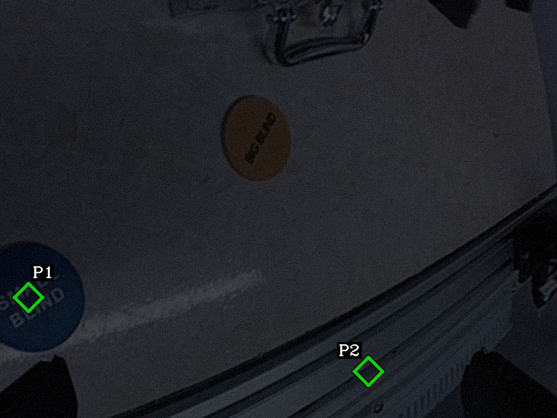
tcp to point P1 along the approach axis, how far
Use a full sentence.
Depth-wise, along the approach, point P1 lies in front of the fingers by 7.8 cm.

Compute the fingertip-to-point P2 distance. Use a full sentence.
Measured at the fingertips, my distance to point P2 is 26.5 cm.

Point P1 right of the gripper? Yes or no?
no

